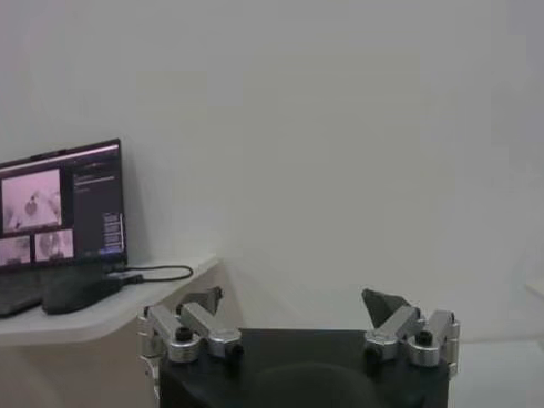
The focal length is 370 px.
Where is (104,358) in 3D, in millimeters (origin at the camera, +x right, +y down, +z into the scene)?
(-352, 325, 768)

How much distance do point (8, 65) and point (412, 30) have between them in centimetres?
83.4

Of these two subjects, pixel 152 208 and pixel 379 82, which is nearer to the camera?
pixel 379 82

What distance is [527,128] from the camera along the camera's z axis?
0.590 metres

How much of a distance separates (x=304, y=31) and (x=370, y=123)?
20.8cm

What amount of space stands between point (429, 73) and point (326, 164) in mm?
234

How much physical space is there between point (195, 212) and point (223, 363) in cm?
58.7

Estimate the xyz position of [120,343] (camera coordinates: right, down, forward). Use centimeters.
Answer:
(-31.5, 28.8, 75.8)

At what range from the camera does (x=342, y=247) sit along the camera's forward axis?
661mm

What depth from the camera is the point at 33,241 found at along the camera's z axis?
2.469 feet

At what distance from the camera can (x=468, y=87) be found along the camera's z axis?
60.7cm

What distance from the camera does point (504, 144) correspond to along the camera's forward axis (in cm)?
59.8

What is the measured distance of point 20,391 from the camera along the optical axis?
816mm

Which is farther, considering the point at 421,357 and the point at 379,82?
the point at 379,82

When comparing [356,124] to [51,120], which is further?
[51,120]

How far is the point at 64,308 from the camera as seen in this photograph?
0.433m

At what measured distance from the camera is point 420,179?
24.75 inches

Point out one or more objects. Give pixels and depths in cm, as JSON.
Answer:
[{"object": "laptop", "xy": [54, 216], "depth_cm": 74.4}]
